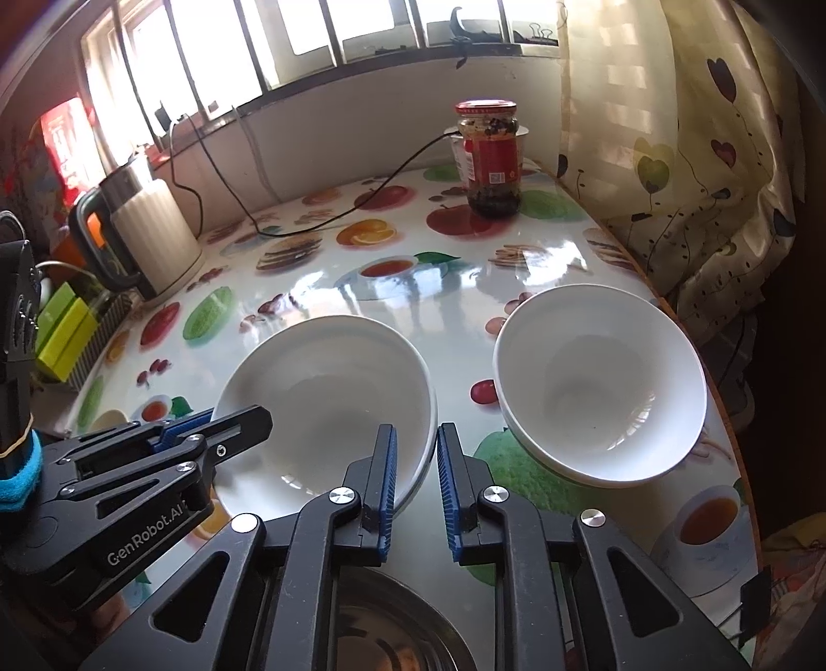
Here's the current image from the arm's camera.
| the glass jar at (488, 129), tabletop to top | 13.1 centimeters |
